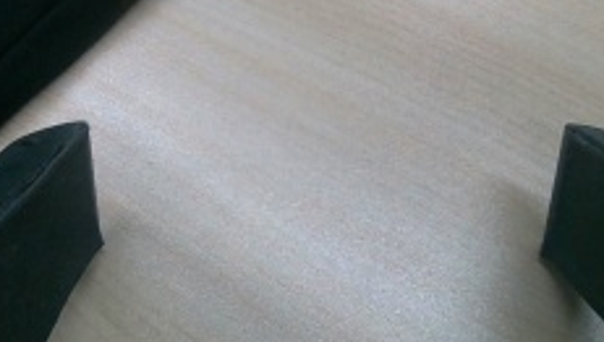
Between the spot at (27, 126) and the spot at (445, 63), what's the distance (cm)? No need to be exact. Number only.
9

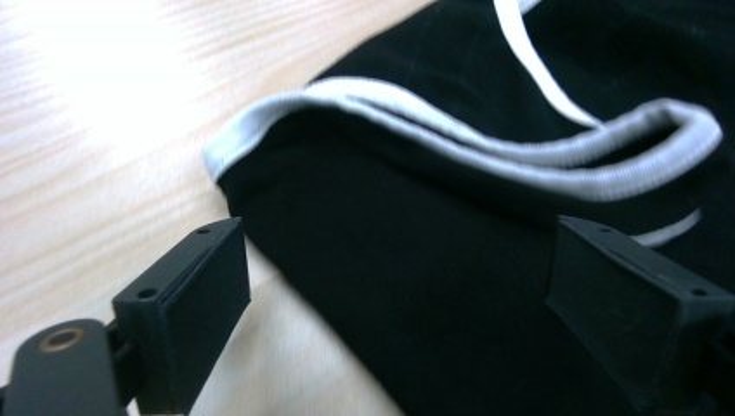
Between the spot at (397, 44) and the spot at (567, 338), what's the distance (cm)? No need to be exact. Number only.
14

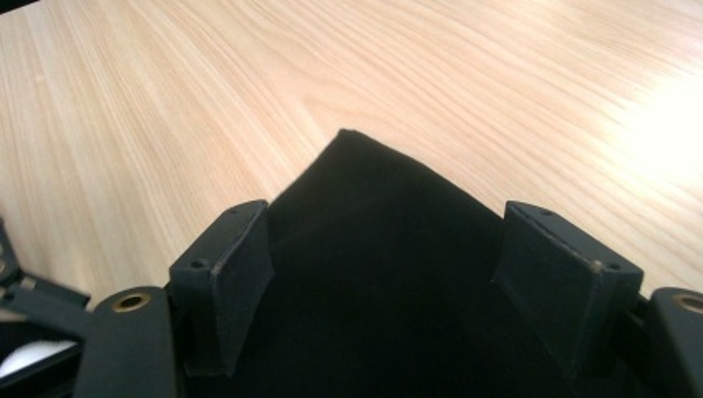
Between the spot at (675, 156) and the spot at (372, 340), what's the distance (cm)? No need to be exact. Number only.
17

